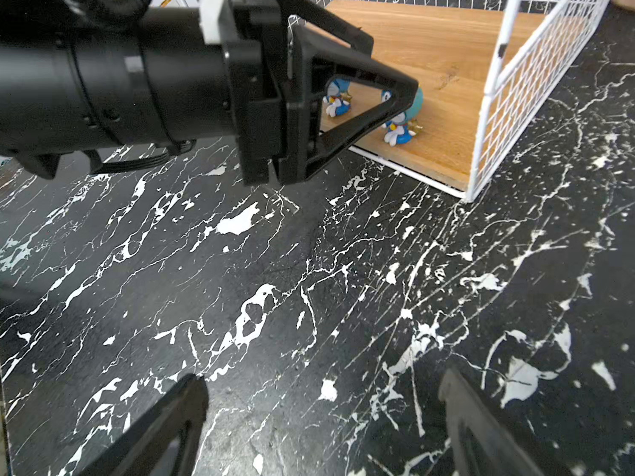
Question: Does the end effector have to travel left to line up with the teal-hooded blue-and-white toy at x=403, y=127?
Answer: No.

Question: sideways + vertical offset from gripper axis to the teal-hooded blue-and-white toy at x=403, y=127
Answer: Right by 0.06 m, then up by 0.05 m.

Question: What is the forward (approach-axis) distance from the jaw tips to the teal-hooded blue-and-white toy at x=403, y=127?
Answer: Approximately 0.17 m.

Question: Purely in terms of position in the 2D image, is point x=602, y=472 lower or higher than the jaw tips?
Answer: Lower.

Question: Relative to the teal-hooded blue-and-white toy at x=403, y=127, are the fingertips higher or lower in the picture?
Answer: Lower.

